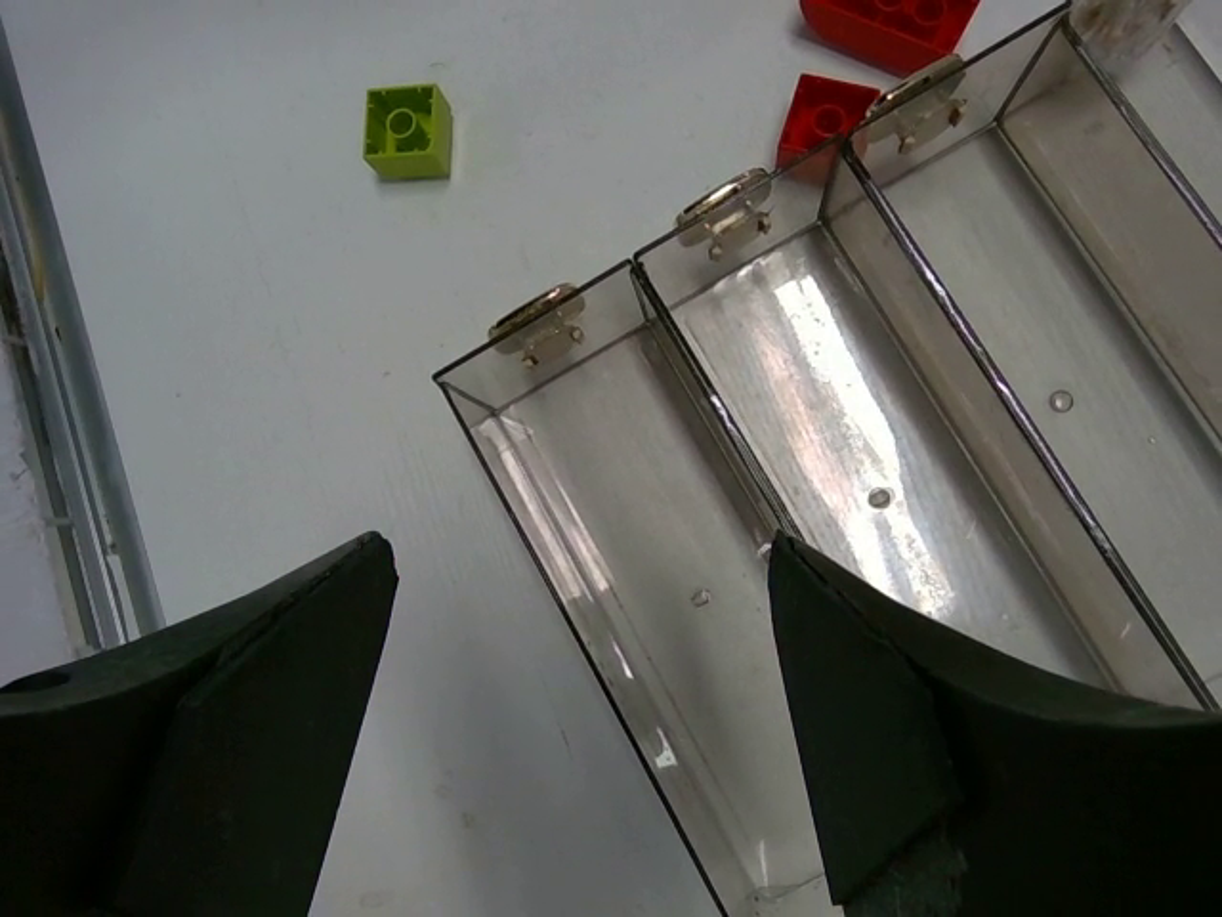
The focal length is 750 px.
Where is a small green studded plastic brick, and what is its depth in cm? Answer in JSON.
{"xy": [409, 128], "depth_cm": 32.8}
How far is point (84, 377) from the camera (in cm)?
35.4
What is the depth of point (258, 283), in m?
0.342
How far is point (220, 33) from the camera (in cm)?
35.9
